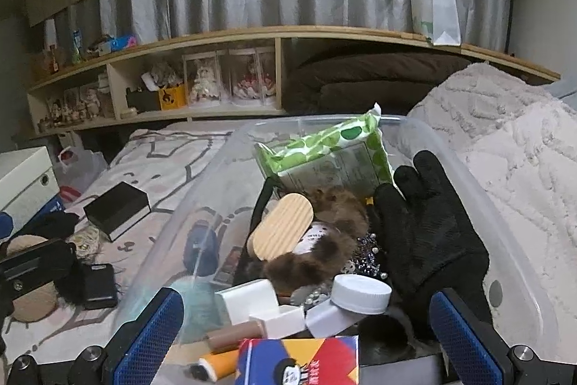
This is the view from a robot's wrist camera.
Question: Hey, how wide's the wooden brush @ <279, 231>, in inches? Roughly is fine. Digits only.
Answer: 2

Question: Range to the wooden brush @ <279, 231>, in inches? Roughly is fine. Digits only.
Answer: 12

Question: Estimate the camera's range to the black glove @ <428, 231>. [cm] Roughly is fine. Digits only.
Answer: 23

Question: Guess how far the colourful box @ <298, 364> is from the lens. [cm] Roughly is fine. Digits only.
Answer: 18

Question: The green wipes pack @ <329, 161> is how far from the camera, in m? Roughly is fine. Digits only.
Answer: 0.36

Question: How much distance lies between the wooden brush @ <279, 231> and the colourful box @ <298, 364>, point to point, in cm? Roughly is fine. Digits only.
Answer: 16

